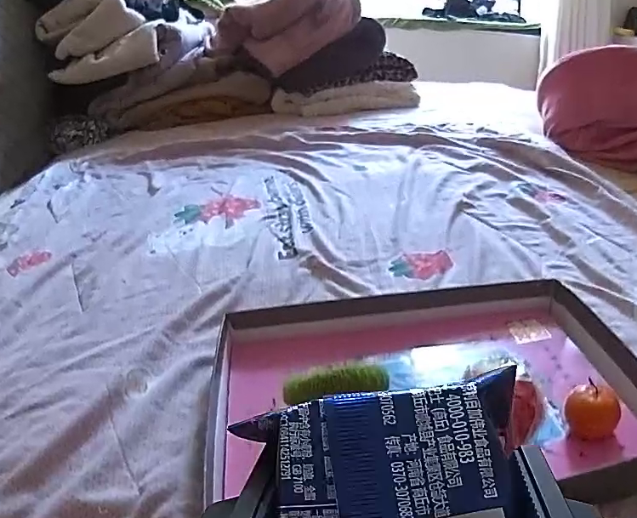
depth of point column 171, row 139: 1124 mm
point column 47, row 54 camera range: 1227 mm
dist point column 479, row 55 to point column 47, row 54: 2401 mm
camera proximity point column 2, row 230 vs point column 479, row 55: point column 2, row 230
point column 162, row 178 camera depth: 829 mm
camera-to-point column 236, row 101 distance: 1306 mm
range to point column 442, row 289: 448 mm
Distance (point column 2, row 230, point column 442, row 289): 661 mm
